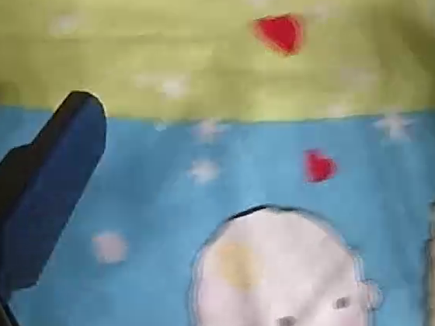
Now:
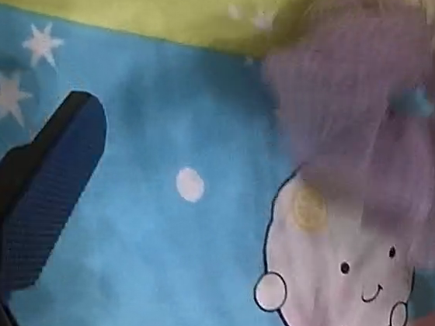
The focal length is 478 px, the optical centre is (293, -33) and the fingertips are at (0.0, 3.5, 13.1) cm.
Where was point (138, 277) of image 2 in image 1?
out of view
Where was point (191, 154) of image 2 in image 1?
[109, 220]
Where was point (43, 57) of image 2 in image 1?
out of view
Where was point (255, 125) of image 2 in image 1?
[173, 187]
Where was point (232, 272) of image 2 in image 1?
out of view
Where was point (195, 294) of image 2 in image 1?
out of view
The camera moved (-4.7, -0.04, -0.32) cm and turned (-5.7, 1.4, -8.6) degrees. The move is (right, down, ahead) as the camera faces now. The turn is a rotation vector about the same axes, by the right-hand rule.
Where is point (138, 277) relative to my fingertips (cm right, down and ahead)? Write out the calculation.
Same point in image 1: out of view, so can't triangulate
Estimated depth ~ 12.5 cm
Right of the camera ~ -5.0 cm
Down from the camera ~ 10.1 cm
From the fingertips = (right, down, depth) - fingertips = (-5.0, 10.1, 12.5) - (0.0, 3.5, 13.1) = (-5.0, 6.6, -0.6) cm
Between the fingers? no
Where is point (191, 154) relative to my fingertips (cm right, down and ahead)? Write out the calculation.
Same point in image 1: (109, 220)
Lens distortion: too large to triangulate
Estimated depth ~ 15.6 cm
Right of the camera ~ -3.6 cm
Down from the camera ~ 6.6 cm
From the fingertips = (right, down, depth) - fingertips = (-3.6, 6.6, 15.6) - (0.0, 3.5, 13.1) = (-3.6, 3.1, 2.5) cm
Between the fingers? no
